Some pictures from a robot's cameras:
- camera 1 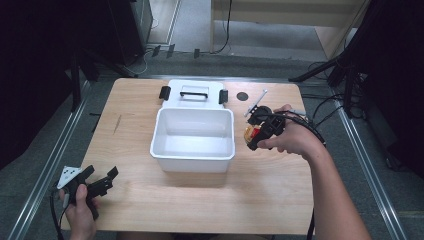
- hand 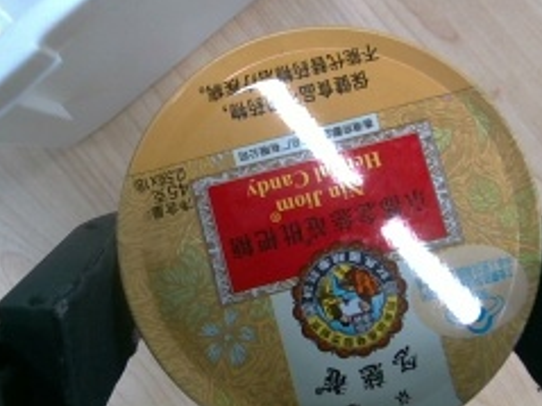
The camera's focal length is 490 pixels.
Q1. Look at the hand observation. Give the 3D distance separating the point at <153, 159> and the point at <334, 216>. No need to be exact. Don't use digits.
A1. Three centimetres.

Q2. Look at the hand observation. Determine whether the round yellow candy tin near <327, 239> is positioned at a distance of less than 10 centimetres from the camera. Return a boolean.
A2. True

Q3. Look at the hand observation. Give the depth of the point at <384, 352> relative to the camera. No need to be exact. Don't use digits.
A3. Seven centimetres.

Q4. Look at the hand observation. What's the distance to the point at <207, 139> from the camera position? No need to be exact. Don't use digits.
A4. Seven centimetres.

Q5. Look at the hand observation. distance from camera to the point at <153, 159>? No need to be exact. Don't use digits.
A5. Seven centimetres.

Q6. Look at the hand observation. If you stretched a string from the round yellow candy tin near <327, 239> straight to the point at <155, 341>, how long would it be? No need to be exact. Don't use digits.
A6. Three centimetres.

